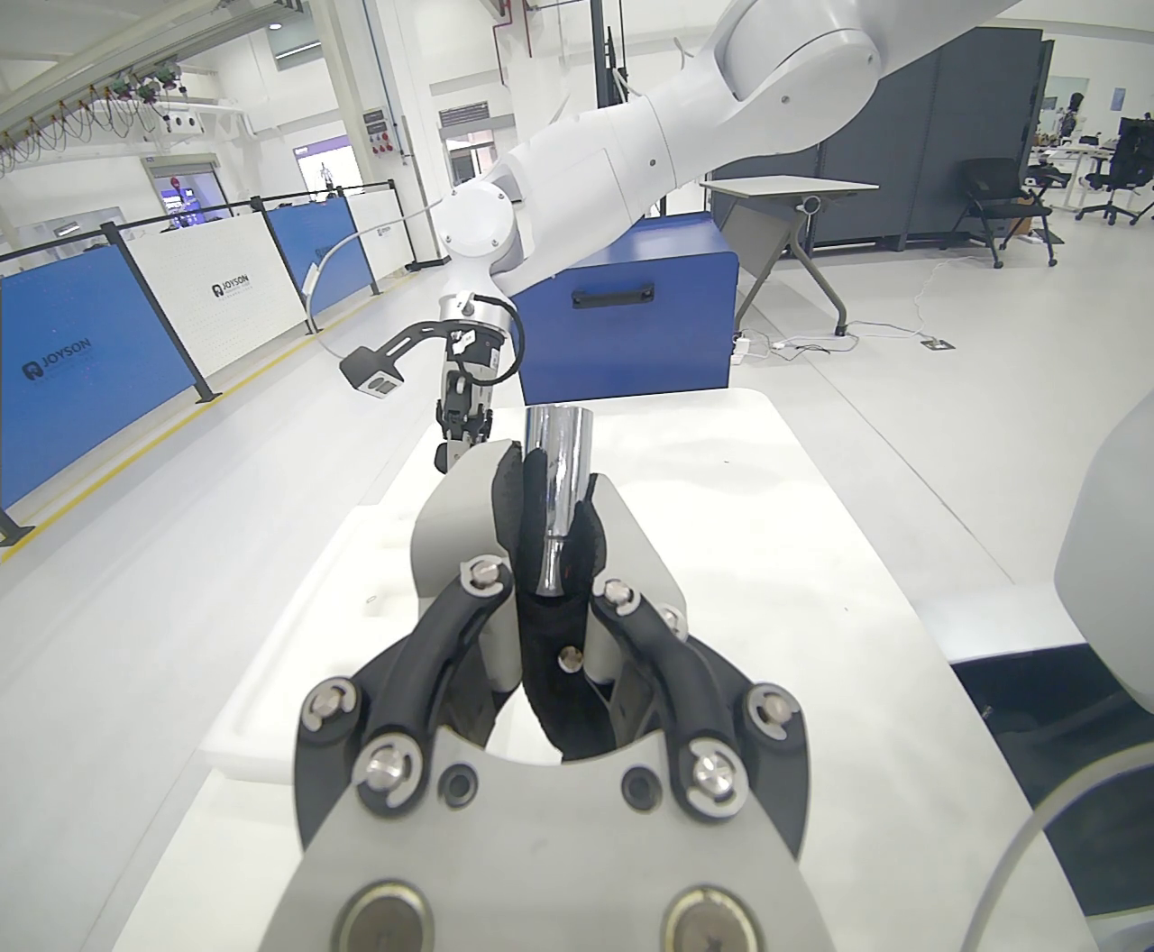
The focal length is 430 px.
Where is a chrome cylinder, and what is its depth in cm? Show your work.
Position in the image: (559, 431)
Edges: (552, 595), (560, 406)
Size in the image = √((560 - 552)² + (595 - 406)²) = 189 px
Physical size ≈ 5.5 cm
Distance = focal length × physical size / size in the image = 430 × 5.5 / 189 = 12.5 cm
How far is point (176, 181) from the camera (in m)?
4.557
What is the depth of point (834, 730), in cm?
29.5
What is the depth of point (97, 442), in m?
2.379
